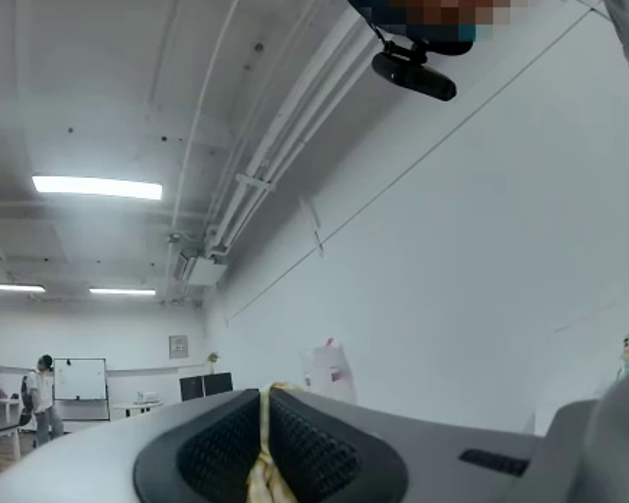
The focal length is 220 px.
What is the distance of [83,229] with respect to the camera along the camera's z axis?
2.234 m

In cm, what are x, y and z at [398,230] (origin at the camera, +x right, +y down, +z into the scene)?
(52.6, -13.6, 139.7)

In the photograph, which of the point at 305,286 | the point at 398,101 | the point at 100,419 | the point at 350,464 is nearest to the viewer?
the point at 350,464

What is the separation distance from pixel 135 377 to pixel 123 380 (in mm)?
271

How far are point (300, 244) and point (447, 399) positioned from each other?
1.703 metres

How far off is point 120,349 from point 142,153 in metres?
4.090

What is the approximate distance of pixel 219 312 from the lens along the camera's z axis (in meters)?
3.966

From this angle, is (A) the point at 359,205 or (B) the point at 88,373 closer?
(A) the point at 359,205

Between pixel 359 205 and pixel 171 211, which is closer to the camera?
pixel 359 205

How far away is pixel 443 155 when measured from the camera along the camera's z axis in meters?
1.207

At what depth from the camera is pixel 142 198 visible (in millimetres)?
2421

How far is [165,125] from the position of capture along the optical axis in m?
1.883

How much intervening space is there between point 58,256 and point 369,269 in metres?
5.010

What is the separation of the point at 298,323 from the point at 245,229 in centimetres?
191.9

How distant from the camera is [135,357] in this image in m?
3.327

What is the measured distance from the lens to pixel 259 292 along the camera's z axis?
2734mm

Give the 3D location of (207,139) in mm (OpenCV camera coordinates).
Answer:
(-1106, -1277, 2125)

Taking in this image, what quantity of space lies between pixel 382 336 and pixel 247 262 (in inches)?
90.48

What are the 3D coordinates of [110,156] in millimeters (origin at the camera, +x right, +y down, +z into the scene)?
(-2293, -1244, 1820)

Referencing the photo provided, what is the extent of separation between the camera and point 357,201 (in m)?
1.675

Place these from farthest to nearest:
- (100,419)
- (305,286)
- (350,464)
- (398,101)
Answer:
(100,419) → (305,286) → (398,101) → (350,464)

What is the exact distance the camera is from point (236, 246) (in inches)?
139.99

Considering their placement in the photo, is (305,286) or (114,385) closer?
(305,286)
